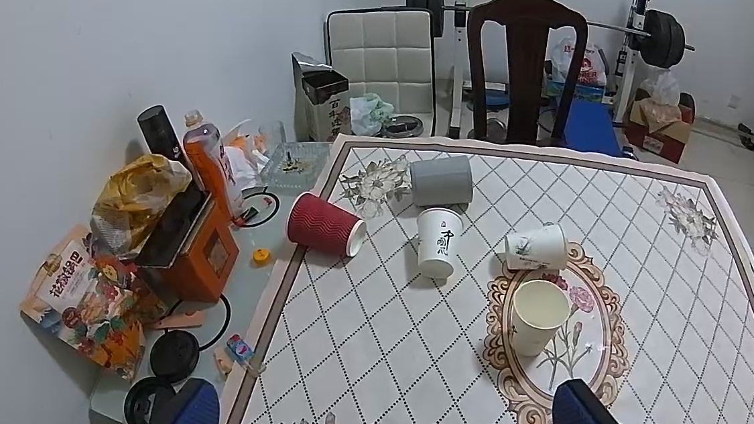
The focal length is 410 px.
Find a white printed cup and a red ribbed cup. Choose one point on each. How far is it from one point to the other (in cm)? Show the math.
White printed cup: pixel (538, 308), depth ≈ 48.0 cm
Red ribbed cup: pixel (322, 226), depth ≈ 62.8 cm
Offset in the image plane ≈ 30.6 cm
Depth offset = 62.8 − 48.0 = 14.8 cm
Distance = √(offset in the image plane² + depth offset²) = √(30.6² + 14.8²) = 34.0 cm
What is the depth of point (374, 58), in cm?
141.9
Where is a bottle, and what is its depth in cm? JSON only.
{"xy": [203, 147], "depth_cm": 62.6}
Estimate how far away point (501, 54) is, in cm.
217.1
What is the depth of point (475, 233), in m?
0.674
